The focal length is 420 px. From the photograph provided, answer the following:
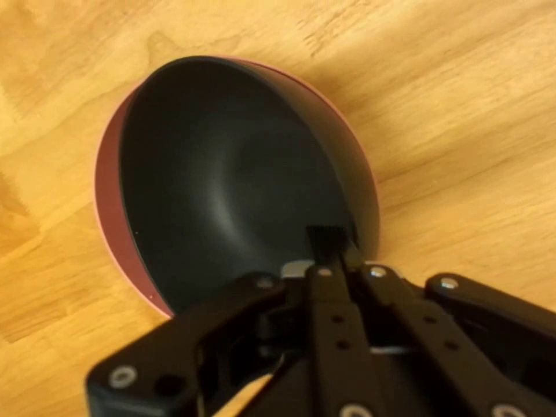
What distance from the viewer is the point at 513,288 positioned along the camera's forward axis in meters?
0.288

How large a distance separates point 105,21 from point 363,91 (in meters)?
0.181

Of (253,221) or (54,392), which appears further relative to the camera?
(54,392)

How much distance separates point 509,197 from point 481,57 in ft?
0.280

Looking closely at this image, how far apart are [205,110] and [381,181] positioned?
0.123 metres

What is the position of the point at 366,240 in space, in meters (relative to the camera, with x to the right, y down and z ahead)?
(0.035, 0.013, 0.175)

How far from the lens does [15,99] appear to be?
32.3 centimetres

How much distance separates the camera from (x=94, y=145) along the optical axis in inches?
12.66

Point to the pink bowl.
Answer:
(110, 186)

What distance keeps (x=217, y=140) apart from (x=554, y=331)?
0.196 m

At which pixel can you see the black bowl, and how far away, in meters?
(222, 173), 0.271 meters

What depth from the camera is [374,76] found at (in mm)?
262

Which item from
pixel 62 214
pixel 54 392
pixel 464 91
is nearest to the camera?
pixel 464 91

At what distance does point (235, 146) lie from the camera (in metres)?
0.263

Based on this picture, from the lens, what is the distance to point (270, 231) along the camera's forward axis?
28.4 centimetres

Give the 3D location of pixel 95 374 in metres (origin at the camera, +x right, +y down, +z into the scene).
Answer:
(-0.037, 0.034, 0.084)

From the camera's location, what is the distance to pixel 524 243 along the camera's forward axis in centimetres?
27.7

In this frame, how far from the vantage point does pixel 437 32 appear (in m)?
0.248

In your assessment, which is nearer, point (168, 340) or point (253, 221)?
point (168, 340)
